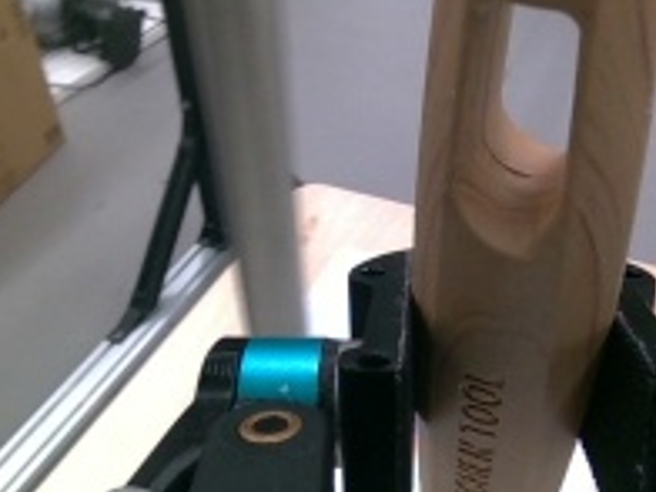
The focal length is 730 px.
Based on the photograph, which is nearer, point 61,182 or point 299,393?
point 299,393

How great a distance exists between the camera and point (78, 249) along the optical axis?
1646 mm

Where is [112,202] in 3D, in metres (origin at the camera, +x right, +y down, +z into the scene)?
(-0.496, -0.099, 1.776)

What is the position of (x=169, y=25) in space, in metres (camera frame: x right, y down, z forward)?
(-0.277, -0.392, 1.351)

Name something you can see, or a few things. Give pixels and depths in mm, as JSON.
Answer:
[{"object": "wooden handle", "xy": [520, 292], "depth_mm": 81}]

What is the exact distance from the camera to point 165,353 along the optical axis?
0.58 meters

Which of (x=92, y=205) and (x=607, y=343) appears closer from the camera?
(x=607, y=343)

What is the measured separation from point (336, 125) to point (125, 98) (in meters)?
0.62

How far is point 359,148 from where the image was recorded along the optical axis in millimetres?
1945

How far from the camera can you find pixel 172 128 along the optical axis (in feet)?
6.68

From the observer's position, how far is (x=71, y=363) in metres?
1.39

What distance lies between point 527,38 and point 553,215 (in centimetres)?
257.7

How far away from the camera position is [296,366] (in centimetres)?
8.8

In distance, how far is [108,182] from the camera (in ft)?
6.04

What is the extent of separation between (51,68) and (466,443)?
7.693 feet

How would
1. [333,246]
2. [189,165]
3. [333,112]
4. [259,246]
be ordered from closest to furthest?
[259,246] < [333,246] < [189,165] < [333,112]

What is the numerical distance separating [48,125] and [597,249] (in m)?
1.98

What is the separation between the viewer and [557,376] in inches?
3.38
